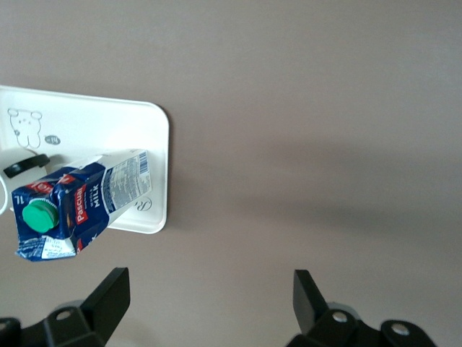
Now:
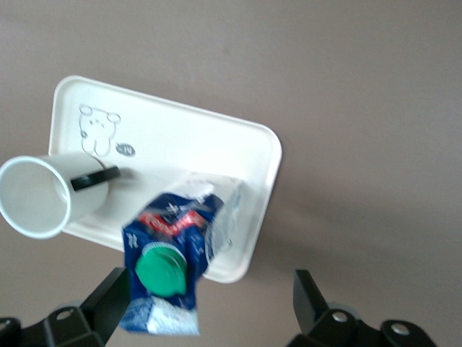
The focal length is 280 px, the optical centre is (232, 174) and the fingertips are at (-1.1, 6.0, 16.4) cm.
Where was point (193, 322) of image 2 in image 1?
[68, 246]
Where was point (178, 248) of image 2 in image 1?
[49, 199]
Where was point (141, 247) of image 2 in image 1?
[26, 203]
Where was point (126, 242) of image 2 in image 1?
[15, 201]
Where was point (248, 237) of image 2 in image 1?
[163, 195]
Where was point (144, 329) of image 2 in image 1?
[39, 257]
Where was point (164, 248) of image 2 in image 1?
[37, 201]
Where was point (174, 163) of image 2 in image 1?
[92, 144]
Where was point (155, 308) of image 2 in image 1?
[45, 243]
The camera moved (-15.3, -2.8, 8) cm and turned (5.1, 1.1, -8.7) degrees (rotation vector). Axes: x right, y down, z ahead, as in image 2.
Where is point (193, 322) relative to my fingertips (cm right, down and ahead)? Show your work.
Match in image 1: (68, 246)
Lens distortion: small
Corrected for the turn = (68, 246) rotated by (-5.1, -1.1, 8.7) degrees = (45, 247)
Disparity in x = 45 - 193 = -148 px
Pixels from centre = 45 - 232 = -187 px
Depth = (focal length × move right - pixels from centre × move ahead) / disparity = (280 × (-15.3) - (-187) × 8) / (-148) = (-4284 - (-1496)) / (-148) = -2788 / (-148) = 18.8 cm
Right of the camera = (x - centre x) × depth / focal length = (193 - 232) × 18.8 / 280 = -2.6 cm
Down from the camera = (y - centre y) × depth / focal length = (322 - 174) × 18.8 / 280 = 9.9 cm
Offset = (right, down, depth) - fingertips = (-2.6, 9.9, 18.8) - (-1.1, 6.0, 16.4) = (-1.5, 3.9, 2.4) cm
Would the fingertips close on that exact spot? no
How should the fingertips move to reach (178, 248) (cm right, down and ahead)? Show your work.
Match in image 1: (49, 199)
Lens distortion: small
Corrected for the turn = (49, 199) rotated by (-5.1, -1.1, 8.7) degrees = (36, 196)
Disparity in x = 36 - 178 = -142 px
Pixels from centre = 36 - 232 = -196 px
Depth = (focal length × move right - pixels from centre × move ahead) / disparity = (280 × (-15.3) - (-196) × 8) / (-142) = (-4284 - (-1568)) / (-142) = -2716 / (-142) = 19.1 cm
Right of the camera = (x - centre x) × depth / focal length = (178 - 232) × 19.1 / 280 = -3.7 cm
Down from the camera = (y - centre y) × depth / focal length = (248 - 174) × 19.1 / 280 = 5.0 cm
Offset = (right, down, depth) - fingertips = (-3.7, 5.0, 19.1) - (-1.1, 6.0, 16.4) = (-2.6, -1.0, 2.7) cm
Would the fingertips close on that exact spot? no
